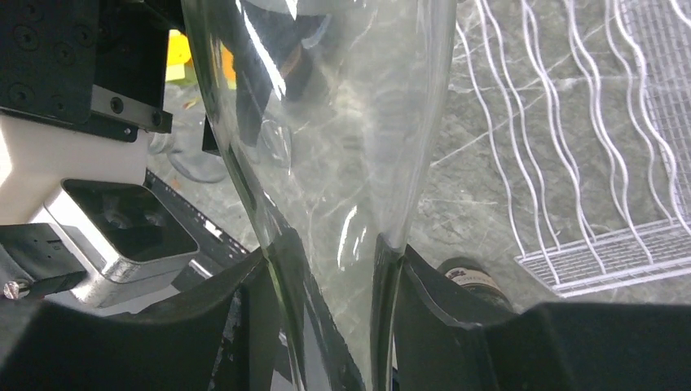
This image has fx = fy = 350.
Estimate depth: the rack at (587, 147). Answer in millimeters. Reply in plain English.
About 431 millimetres from the camera.
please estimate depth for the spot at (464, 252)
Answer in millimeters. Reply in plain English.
Depth: 467 millimetres.
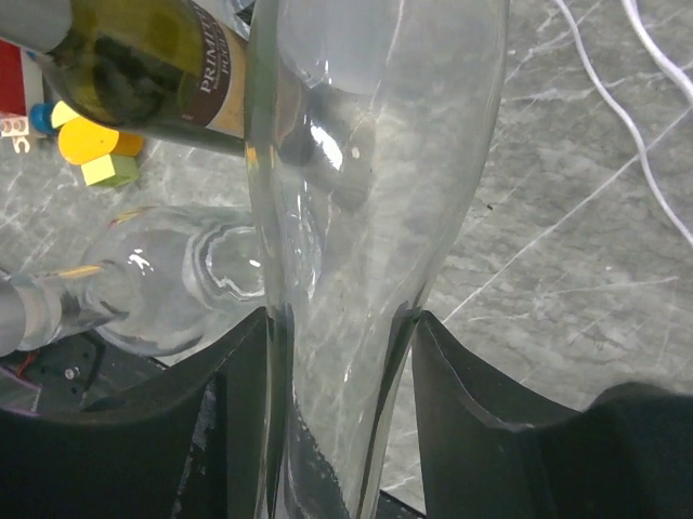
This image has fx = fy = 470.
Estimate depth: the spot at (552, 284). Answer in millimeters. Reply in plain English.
About 350 millimetres from the camera.
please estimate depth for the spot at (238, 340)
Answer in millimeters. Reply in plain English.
Depth: 110 millimetres.
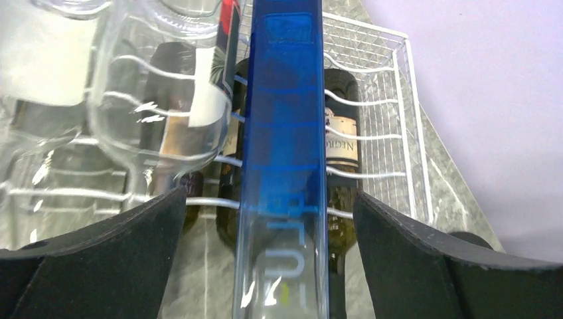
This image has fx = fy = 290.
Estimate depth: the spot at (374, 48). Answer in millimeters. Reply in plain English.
About 496 millimetres from the camera.
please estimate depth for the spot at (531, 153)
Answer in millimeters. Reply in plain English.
Depth: 400 millimetres.
